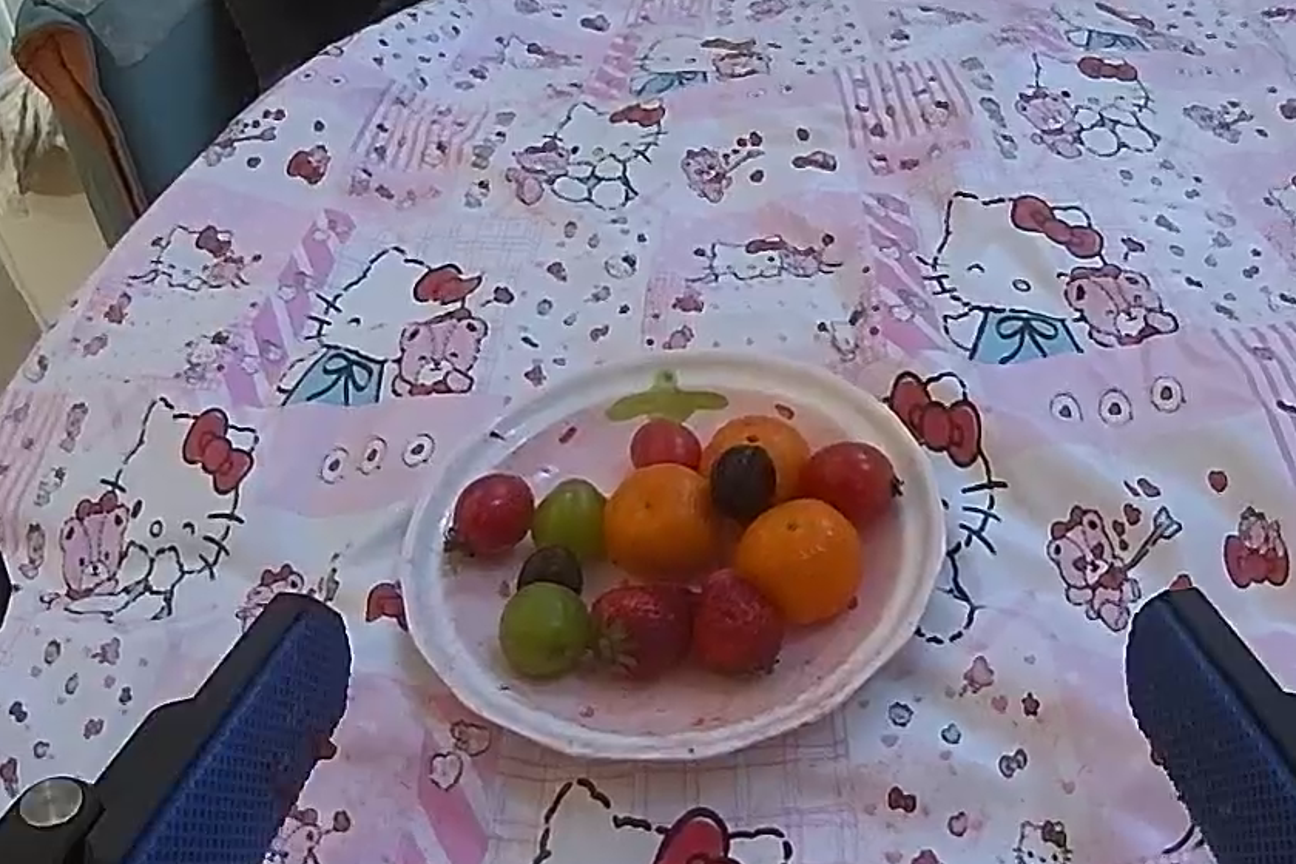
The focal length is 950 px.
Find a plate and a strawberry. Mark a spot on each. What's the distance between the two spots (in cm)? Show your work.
Plate: at (563, 434), depth: about 40.5 cm
Strawberry: at (736, 636), depth: about 29.9 cm
Difference across the image: about 9.2 cm
Depth difference = 40.5 - 29.9 = 10.6 cm
Total distance = sqrt(difference across the image^2 + depth difference^2) = sqrt(9.2^2 + 10.6^2) = 14.0 cm
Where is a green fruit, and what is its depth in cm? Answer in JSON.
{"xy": [546, 628], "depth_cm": 30.8}
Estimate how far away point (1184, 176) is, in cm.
49.9
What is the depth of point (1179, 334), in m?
0.388
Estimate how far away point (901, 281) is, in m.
0.445
